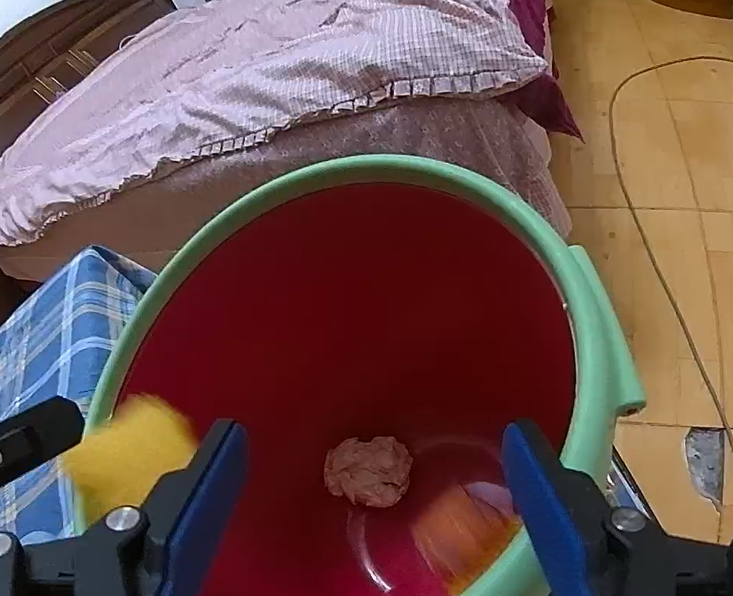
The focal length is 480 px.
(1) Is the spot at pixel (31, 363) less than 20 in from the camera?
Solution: yes
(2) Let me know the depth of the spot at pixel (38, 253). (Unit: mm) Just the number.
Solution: 1228
